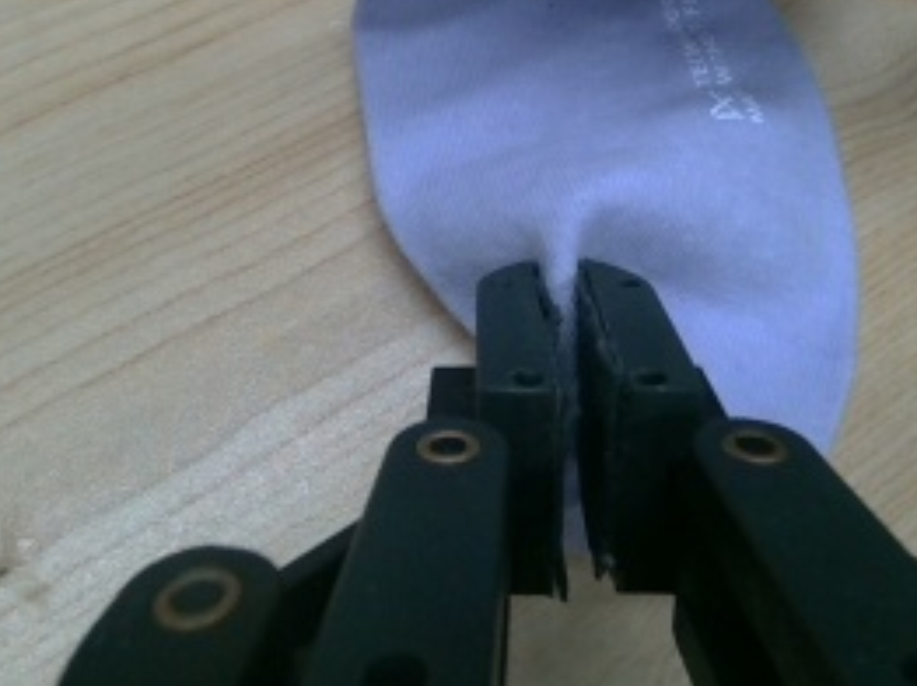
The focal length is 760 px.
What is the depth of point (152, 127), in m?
0.131
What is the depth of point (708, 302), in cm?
10.3
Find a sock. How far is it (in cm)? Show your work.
Position in the image: (600, 117)
Edge pixels: (374, 148), (836, 155)
Apparent size = √((836 - 374)² + (155 - 148)²) = 462 px
Physical size ≈ 7.5 cm
Distance = focal length × physical size / apparent size = 760 × 7.5 / 462 = 12.3 cm
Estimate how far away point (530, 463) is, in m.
0.075
